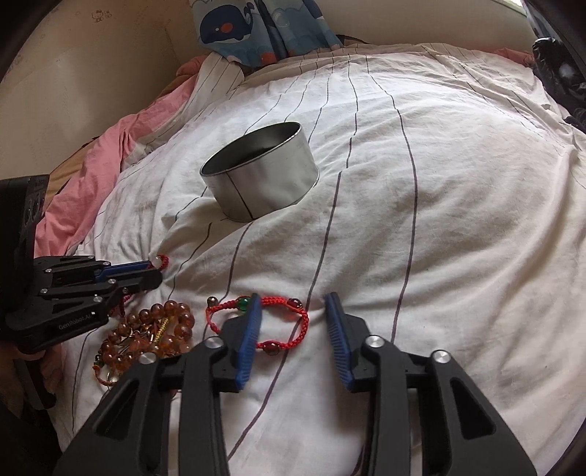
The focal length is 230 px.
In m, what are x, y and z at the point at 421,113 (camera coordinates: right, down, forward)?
(0.147, -0.153, 0.197)

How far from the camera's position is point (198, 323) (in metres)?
0.129

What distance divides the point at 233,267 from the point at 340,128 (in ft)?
0.645

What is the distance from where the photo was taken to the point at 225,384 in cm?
6.4

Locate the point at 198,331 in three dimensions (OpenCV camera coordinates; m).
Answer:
(-0.060, 0.054, 0.126)

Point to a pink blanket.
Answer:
[91, 183]

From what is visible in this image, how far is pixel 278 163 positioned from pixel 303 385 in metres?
0.140

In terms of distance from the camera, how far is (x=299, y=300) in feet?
0.395

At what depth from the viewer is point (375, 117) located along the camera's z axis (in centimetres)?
22.2

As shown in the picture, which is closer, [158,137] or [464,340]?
[464,340]

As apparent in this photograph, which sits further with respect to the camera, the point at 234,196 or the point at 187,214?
the point at 187,214

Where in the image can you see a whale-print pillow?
(256, 26)

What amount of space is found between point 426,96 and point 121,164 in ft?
2.186

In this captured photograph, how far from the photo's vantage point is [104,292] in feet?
0.364

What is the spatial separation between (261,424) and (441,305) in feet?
0.340

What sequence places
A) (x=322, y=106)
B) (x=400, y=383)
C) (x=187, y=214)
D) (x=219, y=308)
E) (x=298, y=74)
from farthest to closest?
(x=298, y=74)
(x=322, y=106)
(x=187, y=214)
(x=219, y=308)
(x=400, y=383)

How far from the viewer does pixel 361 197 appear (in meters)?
0.139

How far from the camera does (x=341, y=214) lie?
0.138m

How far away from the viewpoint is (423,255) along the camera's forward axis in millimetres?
110
